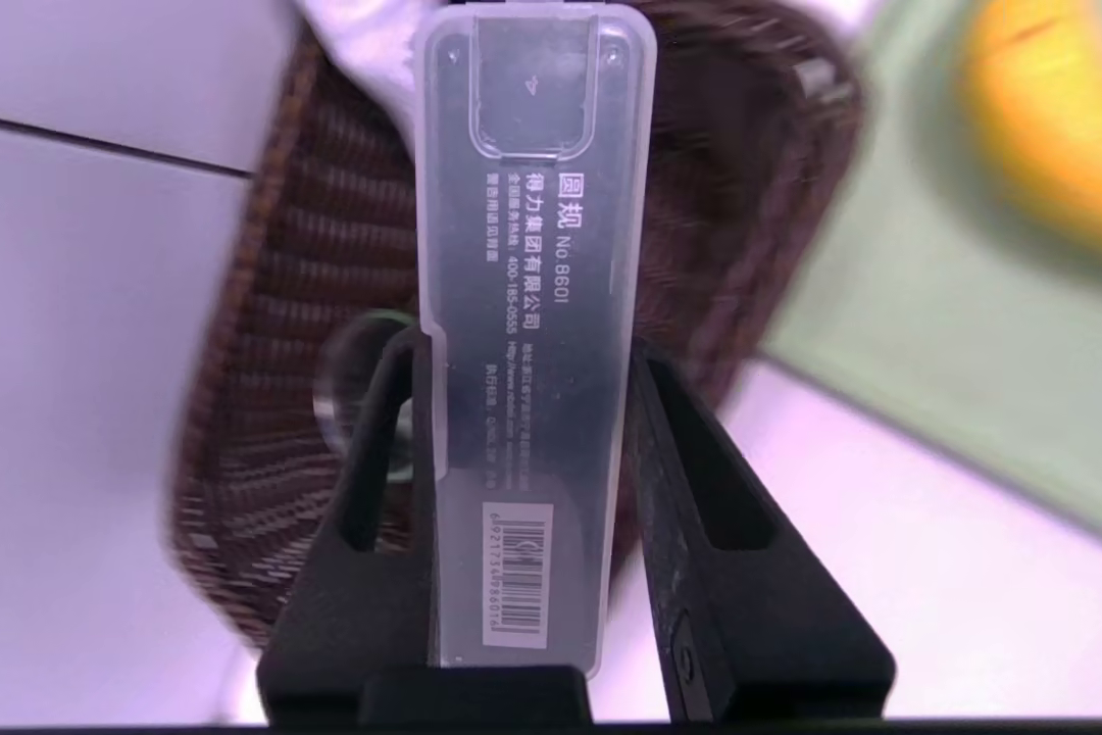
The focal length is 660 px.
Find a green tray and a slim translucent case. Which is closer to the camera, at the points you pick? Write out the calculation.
Green tray: at (909, 338), depth ≈ 23.7 cm
Slim translucent case: at (531, 338), depth ≈ 14.5 cm
Compare the depths: 14.5 < 23.7
Closer: slim translucent case
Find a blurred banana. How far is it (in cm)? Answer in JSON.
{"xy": [1052, 134], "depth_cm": 18.7}
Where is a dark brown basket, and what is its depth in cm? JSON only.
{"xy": [297, 305], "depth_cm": 30.1}
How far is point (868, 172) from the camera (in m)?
0.24
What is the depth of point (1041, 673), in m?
0.23
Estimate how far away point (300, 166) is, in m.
0.27
